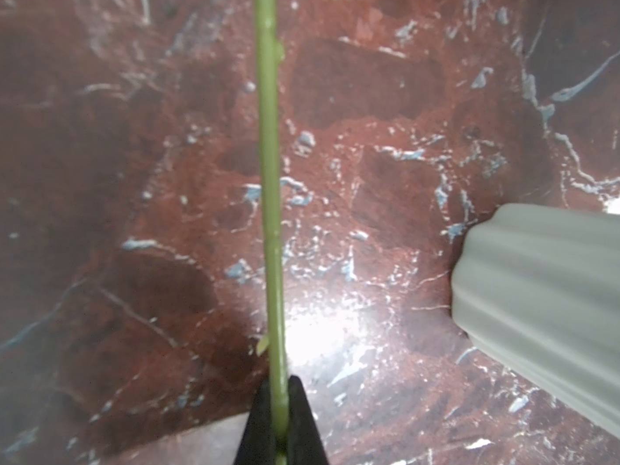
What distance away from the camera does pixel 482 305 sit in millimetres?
110

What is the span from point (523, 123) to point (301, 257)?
0.098 metres

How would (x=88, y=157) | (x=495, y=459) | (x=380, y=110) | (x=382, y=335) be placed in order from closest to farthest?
1. (x=88, y=157)
2. (x=380, y=110)
3. (x=382, y=335)
4. (x=495, y=459)

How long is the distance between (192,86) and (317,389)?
0.099 meters

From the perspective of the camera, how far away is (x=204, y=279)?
0.082 meters

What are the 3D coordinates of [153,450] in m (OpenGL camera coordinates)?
(-0.047, -0.062, -0.087)

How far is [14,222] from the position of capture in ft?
0.198

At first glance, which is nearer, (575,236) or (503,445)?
(575,236)

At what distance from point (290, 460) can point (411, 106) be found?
98 mm

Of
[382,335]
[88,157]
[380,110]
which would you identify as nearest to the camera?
[88,157]

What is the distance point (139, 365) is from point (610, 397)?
122 millimetres

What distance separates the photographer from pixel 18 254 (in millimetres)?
62

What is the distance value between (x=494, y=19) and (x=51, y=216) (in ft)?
0.469

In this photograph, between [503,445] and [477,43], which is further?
[503,445]

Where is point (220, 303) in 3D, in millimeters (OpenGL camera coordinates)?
(-27, -19, -85)

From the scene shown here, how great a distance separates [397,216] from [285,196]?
0.136 ft

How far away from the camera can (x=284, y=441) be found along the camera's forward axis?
0.078 meters

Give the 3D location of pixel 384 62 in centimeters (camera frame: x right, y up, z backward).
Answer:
(2.2, 4.8, -9.0)

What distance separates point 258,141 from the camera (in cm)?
7.9

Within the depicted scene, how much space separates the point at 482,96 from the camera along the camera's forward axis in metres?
0.108

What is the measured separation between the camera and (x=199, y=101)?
0.071 metres

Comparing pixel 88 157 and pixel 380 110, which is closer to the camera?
pixel 88 157

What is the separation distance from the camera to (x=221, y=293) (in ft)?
0.277
